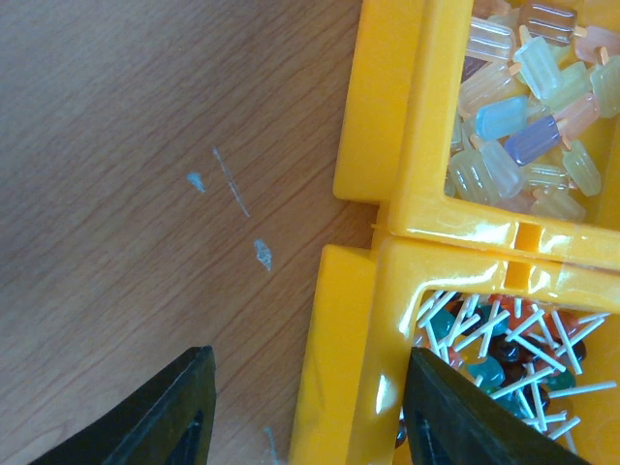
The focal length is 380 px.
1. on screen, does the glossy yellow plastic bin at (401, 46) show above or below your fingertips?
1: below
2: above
2
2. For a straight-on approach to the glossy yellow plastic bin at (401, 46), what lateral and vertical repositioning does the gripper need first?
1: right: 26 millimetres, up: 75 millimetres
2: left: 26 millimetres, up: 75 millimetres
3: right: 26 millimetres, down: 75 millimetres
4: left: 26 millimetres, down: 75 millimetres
1
